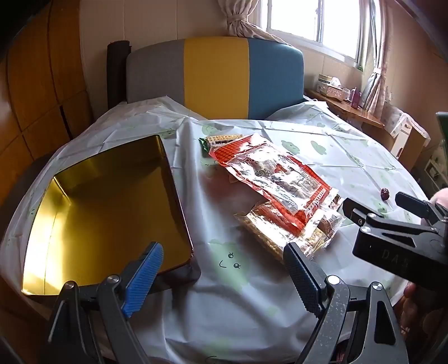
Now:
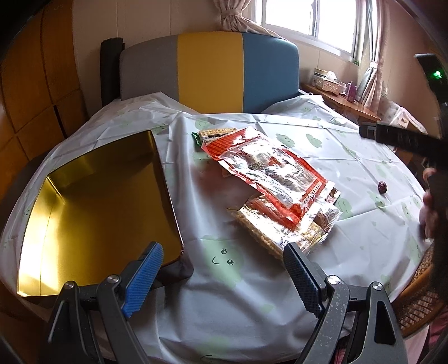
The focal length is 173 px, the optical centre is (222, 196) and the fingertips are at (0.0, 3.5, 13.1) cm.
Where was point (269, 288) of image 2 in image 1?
[274, 291]
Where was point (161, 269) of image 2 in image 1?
[168, 271]
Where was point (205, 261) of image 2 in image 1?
[212, 264]
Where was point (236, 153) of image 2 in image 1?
[243, 159]
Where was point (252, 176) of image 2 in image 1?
[258, 183]
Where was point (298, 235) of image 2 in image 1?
[302, 241]
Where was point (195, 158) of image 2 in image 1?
[203, 163]
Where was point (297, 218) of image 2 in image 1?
[302, 224]
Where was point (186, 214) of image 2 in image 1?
[194, 219]
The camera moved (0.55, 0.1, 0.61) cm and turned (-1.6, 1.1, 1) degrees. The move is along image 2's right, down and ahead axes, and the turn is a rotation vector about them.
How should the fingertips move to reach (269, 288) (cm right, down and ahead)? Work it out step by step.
Match in image 1: (274, 291)
Lens distortion: too large to triangulate
Depth by eye ≈ 16.7 cm
Right of the camera ≈ 5.2 cm
Down from the camera ≈ 10.2 cm
Offset = (right, down, depth) − fingertips = (5.2, 10.2, 16.7) − (0.0, 3.5, 13.1) = (5.2, 6.7, 3.6) cm
Would the fingertips close on that exact spot? no
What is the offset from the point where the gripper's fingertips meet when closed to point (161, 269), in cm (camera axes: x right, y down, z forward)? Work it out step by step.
Match in image 1: (168, 271)
Lens distortion: too large to triangulate
Depth by eye ≈ 13.3 cm
Right of the camera ≈ -5.3 cm
Down from the camera ≈ 6.3 cm
Offset = (right, down, depth) − fingertips = (-5.3, 6.3, 13.3) − (0.0, 3.5, 13.1) = (-5.3, 2.8, 0.2) cm
Would the fingertips close on that exact spot? no
